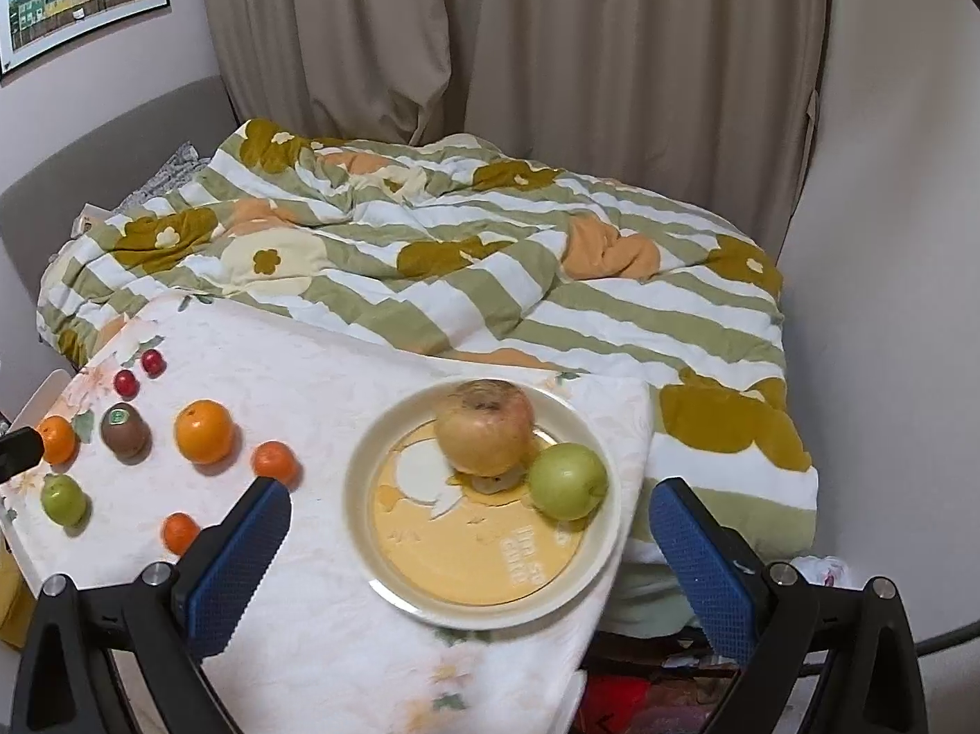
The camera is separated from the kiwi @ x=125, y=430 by 0.310 meters.
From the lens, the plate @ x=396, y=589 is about 0.241 meters away.
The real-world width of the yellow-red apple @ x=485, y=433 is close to 0.069 meters.
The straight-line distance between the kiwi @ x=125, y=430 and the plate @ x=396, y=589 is 0.305 meters.
